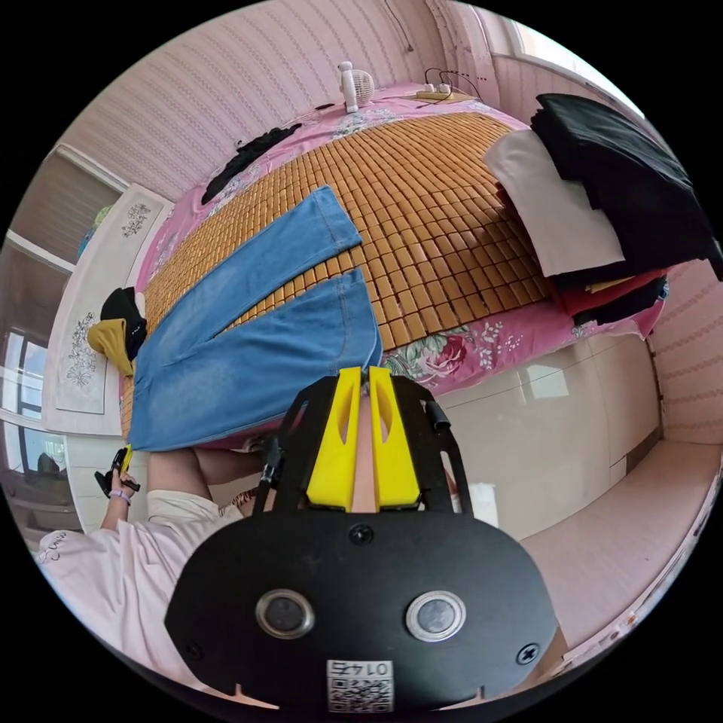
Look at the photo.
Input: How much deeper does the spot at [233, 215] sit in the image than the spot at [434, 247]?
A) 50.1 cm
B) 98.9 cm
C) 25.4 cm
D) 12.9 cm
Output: C
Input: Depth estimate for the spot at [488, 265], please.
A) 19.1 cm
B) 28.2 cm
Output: B
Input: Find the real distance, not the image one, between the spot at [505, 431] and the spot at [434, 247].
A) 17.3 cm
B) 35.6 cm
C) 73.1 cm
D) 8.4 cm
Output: C
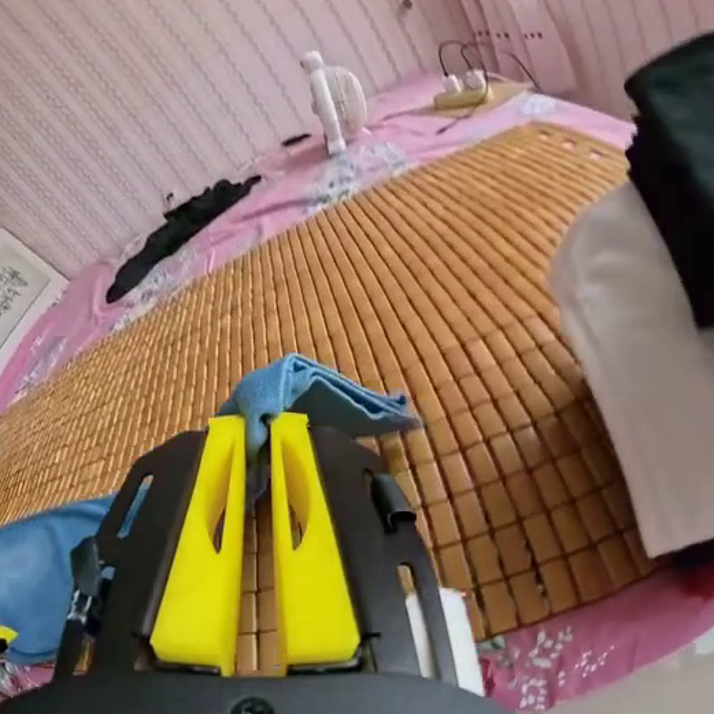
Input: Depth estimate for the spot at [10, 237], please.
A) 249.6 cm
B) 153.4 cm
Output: B
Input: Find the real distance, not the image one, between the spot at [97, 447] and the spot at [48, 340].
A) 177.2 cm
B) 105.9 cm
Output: B
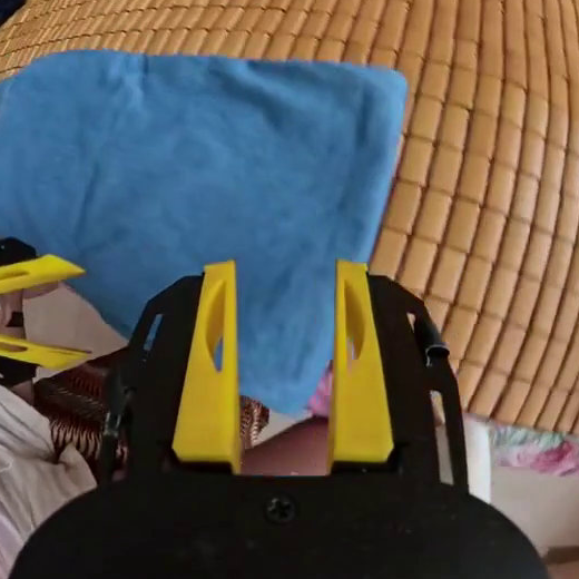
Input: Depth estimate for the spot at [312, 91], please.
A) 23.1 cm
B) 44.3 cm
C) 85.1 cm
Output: A
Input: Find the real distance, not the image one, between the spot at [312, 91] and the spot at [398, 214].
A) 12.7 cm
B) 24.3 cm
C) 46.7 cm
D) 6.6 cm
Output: A
